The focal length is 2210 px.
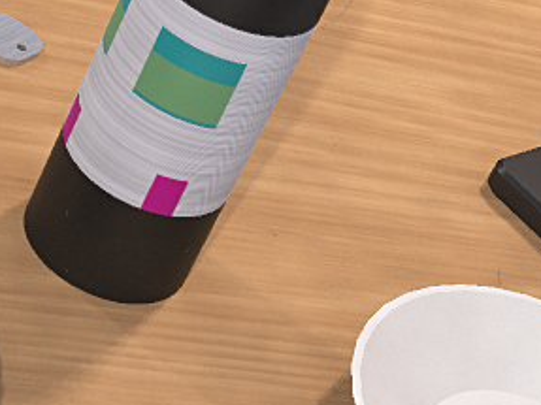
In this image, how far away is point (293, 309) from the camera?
2.531ft

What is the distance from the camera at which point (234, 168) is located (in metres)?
0.715

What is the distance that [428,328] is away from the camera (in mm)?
767

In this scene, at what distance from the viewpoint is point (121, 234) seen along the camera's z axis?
2.355 feet

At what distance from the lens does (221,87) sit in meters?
0.683

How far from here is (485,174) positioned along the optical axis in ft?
2.926
